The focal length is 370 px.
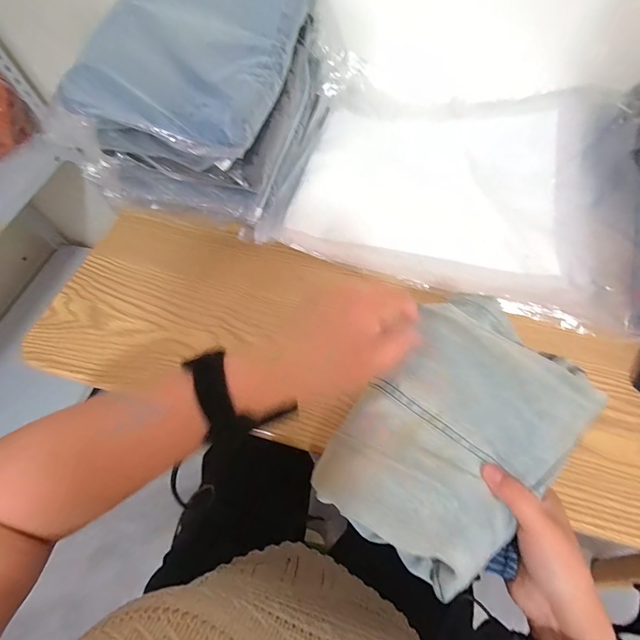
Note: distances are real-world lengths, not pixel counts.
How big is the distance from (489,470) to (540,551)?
63 millimetres

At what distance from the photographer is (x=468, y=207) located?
1.816ft

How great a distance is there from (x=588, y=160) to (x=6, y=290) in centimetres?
144.5

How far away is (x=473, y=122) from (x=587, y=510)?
568mm

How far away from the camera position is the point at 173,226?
541 millimetres

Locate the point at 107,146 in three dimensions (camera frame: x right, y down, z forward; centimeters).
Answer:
(-25.6, -20.9, 45.4)

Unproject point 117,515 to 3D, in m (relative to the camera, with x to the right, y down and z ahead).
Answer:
(-0.563, 0.544, 1.061)

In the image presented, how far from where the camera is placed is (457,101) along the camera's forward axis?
627 mm

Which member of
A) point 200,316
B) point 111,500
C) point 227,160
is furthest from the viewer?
point 200,316

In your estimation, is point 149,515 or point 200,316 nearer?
point 200,316

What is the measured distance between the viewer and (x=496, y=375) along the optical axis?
0.30 metres

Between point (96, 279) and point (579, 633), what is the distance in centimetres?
62.5

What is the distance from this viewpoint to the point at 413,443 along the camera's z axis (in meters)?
0.31

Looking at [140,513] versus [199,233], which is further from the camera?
[140,513]

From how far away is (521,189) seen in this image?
542 mm

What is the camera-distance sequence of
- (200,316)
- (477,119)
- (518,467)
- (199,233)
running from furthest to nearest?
1. (477,119)
2. (199,233)
3. (200,316)
4. (518,467)

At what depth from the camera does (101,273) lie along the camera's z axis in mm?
534

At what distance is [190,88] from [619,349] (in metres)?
0.58

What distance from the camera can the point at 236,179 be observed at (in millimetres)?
438

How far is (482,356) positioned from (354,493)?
0.15m

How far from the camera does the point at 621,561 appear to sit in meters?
0.83

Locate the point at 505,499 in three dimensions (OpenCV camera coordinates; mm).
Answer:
(149, 143, 297)
